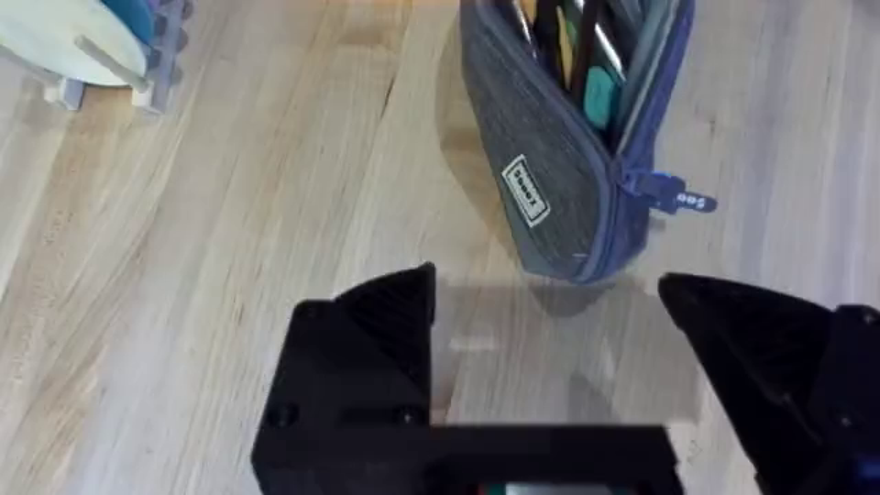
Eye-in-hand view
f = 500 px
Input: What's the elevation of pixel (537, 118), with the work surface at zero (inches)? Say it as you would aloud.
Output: three inches
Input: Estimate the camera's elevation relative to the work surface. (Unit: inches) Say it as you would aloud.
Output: twelve inches
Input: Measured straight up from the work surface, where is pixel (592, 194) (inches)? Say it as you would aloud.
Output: three inches
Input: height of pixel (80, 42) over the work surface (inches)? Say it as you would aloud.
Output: three inches
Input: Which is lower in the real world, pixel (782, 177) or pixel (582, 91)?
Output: pixel (782, 177)
